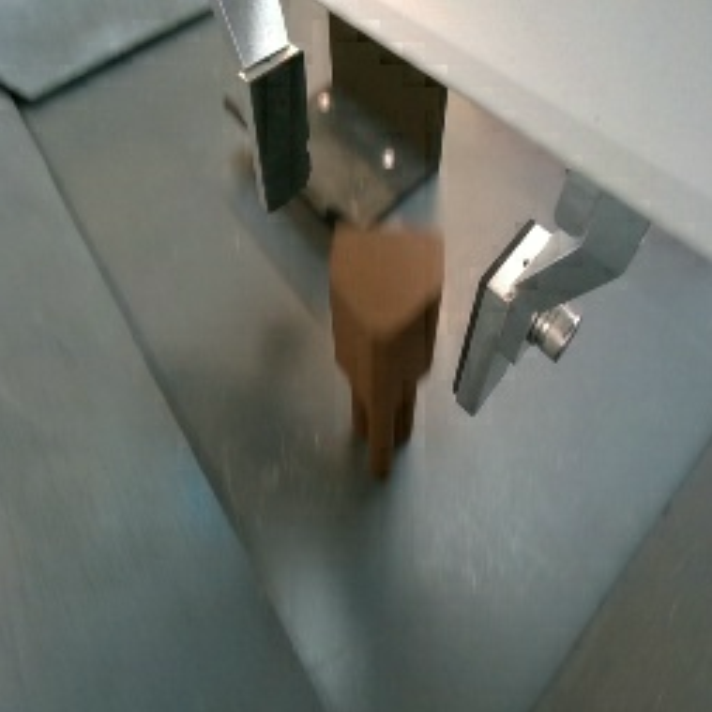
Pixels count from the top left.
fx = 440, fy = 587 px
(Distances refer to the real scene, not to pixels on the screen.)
The Euclidean distance from the spot at pixel x=488, y=136 to the spot at pixel x=204, y=378 measures 25.3 cm.
Along the camera's viewing axis, the spot at pixel x=696, y=465 is 21.3 cm out.
From where the picture was taken, the spot at pixel x=43, y=561 is about 14.9 cm away.
The spot at pixel x=204, y=378 has a depth from the camera of 25.7 cm.
From the viewpoint of this photo, the spot at pixel x=586, y=389 is 24.4 cm away.
From where the picture was taken, the spot at pixel x=63, y=319 is about 23.3 cm away.
In this image, the depth of the spot at pixel x=488, y=136 is roughly 34.3 cm.
In camera coordinates, the spot at pixel x=665, y=536 has a depth of 19.6 cm.
